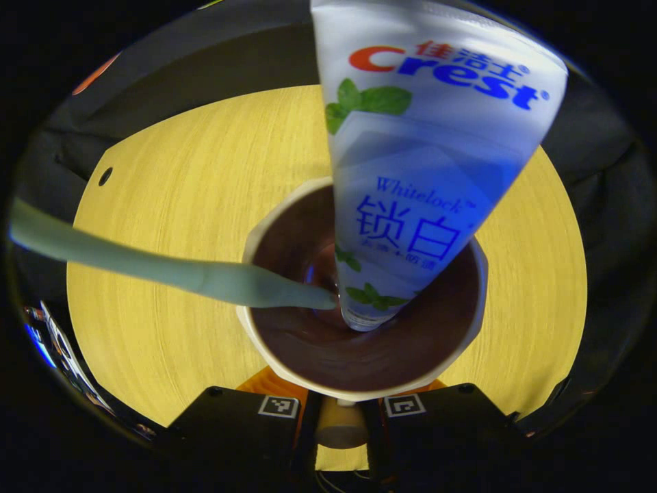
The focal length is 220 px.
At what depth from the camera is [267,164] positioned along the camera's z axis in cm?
32.7

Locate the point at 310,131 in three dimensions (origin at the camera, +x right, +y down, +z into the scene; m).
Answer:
(-0.035, -0.231, 0.339)

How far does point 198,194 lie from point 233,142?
0.431ft

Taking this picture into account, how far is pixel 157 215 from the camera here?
0.320 meters

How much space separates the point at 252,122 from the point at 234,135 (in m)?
0.047

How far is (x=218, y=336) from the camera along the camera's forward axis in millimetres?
260

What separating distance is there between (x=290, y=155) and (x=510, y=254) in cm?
40.7

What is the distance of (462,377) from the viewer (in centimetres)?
22.8

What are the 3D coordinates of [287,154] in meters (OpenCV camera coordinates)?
(-0.071, -0.173, 0.330)

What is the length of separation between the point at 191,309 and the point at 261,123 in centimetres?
39.1

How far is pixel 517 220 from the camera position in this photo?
274mm

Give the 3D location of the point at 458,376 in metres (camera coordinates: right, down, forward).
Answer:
(0.191, 0.223, 0.228)

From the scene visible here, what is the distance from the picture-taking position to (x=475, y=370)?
9.01 inches

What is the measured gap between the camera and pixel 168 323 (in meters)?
0.267

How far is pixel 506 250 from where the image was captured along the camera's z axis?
0.875 feet

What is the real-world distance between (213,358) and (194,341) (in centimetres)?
4.2

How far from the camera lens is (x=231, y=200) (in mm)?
316
